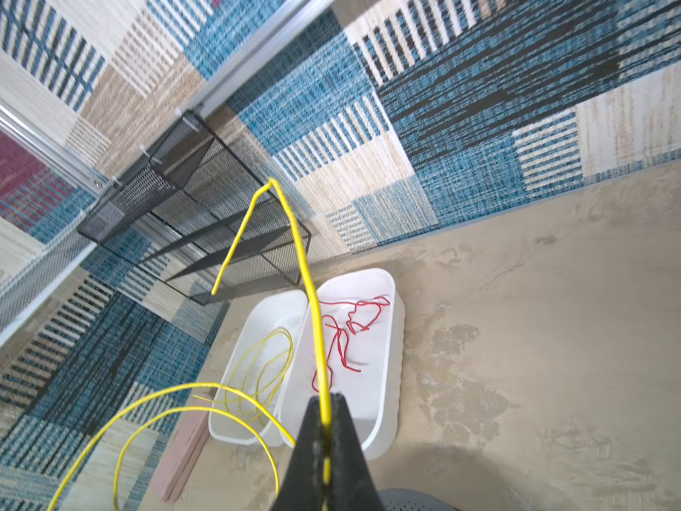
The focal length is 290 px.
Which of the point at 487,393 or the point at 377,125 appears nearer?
the point at 487,393

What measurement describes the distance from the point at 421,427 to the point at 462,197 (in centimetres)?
34.4

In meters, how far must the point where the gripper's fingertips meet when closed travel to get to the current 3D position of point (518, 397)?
0.31

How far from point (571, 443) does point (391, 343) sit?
0.18 m

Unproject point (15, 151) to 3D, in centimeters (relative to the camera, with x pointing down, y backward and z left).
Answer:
(-20.0, -55.0, 66.5)

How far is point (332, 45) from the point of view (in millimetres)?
377

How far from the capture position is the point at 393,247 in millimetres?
570

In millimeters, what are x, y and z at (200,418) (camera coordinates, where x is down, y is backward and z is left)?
(293, -542, 269)

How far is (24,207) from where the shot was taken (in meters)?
0.55

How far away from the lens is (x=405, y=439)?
35.4 cm

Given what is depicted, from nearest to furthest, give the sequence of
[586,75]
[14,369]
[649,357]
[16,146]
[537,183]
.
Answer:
[649,357] → [586,75] → [537,183] → [14,369] → [16,146]

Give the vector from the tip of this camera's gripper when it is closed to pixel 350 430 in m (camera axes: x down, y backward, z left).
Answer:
(-0.006, 0.017, -0.008)

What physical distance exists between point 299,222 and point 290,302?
0.496ft

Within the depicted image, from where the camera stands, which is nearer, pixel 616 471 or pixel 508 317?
pixel 616 471

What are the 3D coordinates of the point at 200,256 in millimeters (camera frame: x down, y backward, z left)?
(3, -753, 378)

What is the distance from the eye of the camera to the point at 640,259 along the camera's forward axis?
33.5 cm

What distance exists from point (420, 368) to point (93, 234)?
0.62 m

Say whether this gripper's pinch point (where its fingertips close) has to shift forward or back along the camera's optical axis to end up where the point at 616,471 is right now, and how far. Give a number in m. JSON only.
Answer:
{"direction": "forward", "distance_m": 0.160}

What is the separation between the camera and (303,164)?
1.713 feet

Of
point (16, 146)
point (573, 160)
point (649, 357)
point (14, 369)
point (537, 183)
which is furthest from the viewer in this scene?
point (16, 146)

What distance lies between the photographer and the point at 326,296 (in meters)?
0.51

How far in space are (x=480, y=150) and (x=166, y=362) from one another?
80.5 cm

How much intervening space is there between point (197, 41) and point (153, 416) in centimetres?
72.7

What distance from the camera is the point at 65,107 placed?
511mm

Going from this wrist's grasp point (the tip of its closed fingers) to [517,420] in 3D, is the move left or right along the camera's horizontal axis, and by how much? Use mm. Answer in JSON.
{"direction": "right", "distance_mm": 188}

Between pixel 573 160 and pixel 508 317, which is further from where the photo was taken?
pixel 573 160

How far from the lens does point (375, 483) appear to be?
1.130 feet
